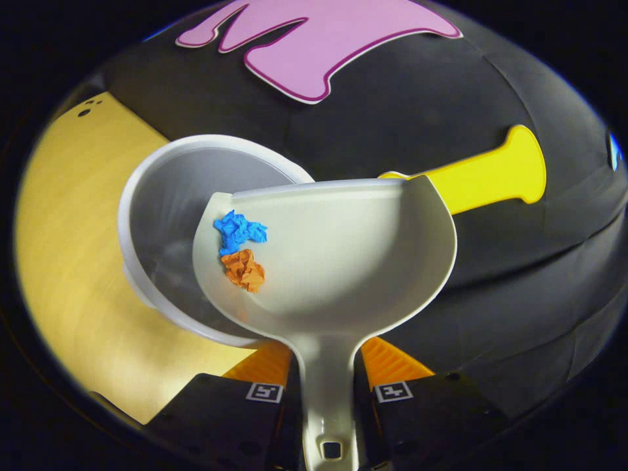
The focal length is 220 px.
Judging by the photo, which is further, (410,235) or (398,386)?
(410,235)

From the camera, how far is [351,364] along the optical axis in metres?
0.089

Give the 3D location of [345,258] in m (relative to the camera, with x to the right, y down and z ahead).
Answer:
(0.025, 0.021, 0.166)

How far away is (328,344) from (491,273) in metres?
0.455

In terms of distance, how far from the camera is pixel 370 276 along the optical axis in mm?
158

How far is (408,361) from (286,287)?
110mm

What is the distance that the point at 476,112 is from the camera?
0.525ft

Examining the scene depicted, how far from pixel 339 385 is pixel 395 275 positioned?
0.342ft

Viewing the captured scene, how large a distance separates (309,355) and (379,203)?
5.79 inches

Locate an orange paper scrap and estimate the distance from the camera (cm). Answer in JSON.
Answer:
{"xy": [244, 269], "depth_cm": 16.2}

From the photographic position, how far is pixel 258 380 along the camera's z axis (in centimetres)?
7.3

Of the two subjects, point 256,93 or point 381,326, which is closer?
point 381,326

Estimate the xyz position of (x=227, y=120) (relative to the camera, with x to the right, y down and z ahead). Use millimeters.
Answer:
(-150, -223, 284)

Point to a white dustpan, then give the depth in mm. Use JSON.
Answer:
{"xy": [351, 261], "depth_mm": 165}

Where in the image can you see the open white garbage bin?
[168,196]

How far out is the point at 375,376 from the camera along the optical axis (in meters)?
0.075

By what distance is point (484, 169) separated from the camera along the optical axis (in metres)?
0.199

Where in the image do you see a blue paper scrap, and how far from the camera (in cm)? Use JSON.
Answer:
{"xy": [239, 230], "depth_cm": 17.2}

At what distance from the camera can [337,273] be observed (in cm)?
16.2

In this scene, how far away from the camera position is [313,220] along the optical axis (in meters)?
0.180
